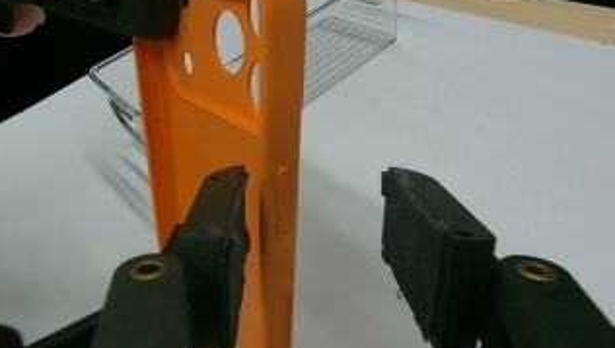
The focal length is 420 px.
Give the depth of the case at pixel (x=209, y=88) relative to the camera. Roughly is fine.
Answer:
136mm.
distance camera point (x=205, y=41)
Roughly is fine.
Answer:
130mm.
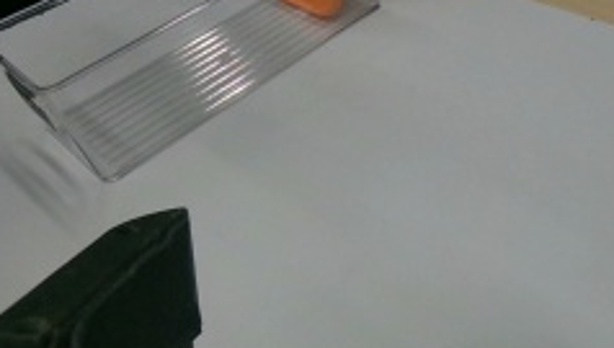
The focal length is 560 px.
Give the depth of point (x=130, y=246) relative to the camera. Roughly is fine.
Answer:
80mm.
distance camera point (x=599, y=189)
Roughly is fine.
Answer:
283mm.
